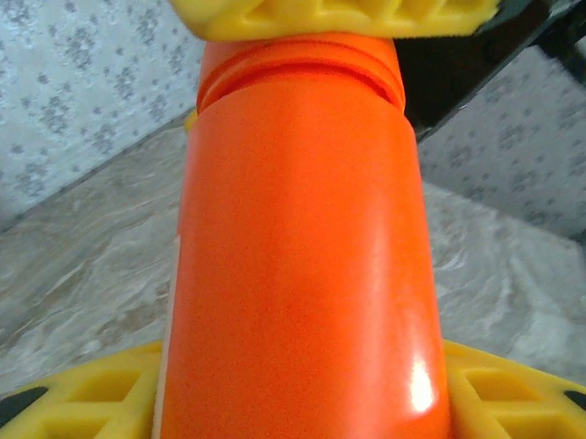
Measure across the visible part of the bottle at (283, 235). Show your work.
Actual size ≈ 4.8 cm
Edge pixels: (179, 235), (428, 235)
Apparent size = 428 - 179 = 249 px
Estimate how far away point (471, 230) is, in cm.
56.3
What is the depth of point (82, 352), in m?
0.346
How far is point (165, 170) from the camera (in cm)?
54.8
